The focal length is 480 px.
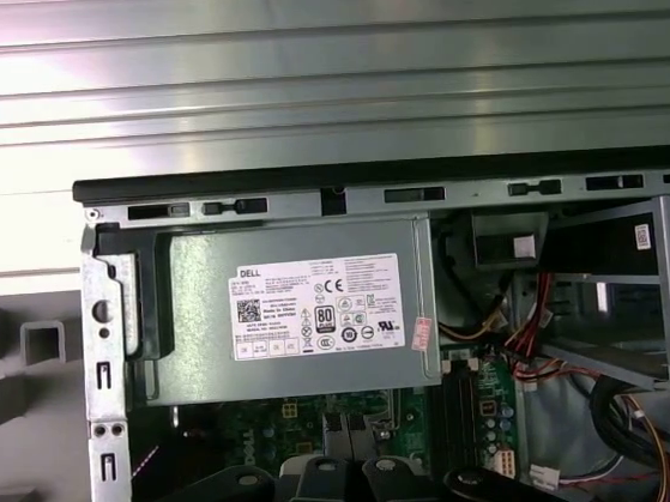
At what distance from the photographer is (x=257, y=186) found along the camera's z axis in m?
0.205

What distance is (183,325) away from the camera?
0.694 feet

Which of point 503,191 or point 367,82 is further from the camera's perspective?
point 367,82

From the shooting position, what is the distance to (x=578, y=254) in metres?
0.297

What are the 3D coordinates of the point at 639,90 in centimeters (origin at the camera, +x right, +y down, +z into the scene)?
(25.4, -13.4, 39.9)

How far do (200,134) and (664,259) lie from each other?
0.317 metres

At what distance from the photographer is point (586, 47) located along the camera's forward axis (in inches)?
15.65

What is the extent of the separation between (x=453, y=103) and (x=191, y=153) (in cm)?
21.6

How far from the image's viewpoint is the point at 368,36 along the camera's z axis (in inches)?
15.23

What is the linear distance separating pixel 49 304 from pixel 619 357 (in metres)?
0.394

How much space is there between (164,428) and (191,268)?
0.122 m

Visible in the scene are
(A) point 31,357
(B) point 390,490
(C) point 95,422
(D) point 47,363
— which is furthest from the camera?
(D) point 47,363

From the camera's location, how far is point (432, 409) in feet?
1.164

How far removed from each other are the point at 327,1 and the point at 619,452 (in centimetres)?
40.4

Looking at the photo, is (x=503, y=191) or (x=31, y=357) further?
(x=31, y=357)

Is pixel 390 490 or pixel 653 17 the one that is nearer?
pixel 390 490

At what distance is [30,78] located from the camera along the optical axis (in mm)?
370

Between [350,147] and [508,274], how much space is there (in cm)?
15.5

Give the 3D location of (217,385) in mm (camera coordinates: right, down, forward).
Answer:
(-53, 61, 212)

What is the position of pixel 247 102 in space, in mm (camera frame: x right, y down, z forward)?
(-70, -120, 379)

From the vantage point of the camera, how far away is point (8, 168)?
1.199ft

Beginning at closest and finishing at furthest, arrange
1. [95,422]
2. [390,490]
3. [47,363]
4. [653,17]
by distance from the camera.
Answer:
[390,490] < [95,422] < [47,363] < [653,17]

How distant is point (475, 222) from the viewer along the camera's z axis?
0.734ft
